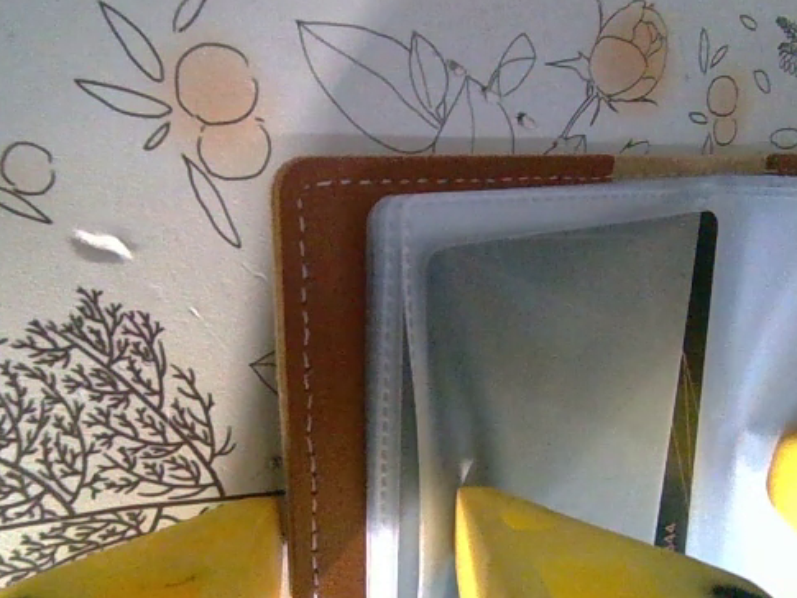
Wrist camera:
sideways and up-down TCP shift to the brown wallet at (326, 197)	Left 0 inches; up 2 inches.
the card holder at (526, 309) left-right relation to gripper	Right.
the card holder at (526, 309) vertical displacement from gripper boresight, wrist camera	Up 1 inch.
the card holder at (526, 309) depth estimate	4 inches.
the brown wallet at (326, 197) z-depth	3 inches.
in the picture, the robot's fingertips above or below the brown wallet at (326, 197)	Below.
